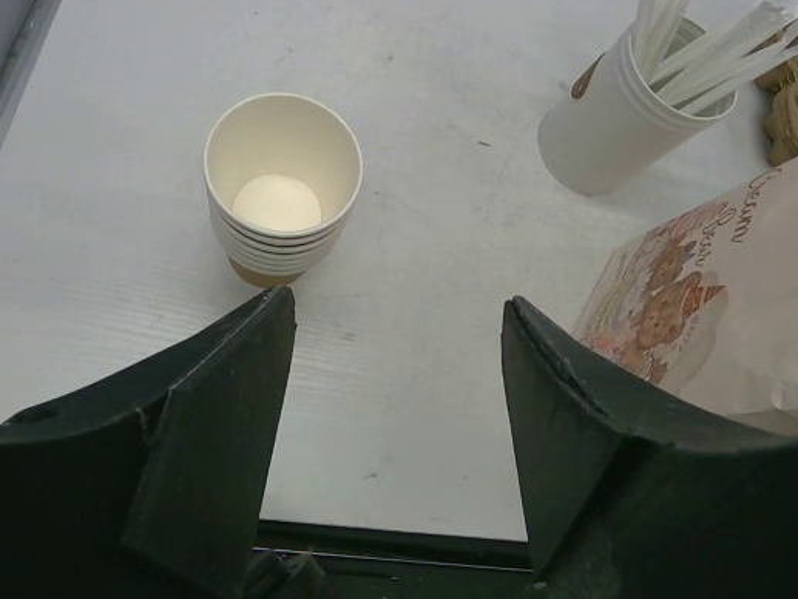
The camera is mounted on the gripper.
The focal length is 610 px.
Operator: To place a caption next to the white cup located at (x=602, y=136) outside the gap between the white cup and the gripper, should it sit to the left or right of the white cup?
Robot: Right
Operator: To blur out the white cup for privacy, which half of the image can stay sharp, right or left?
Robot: Left
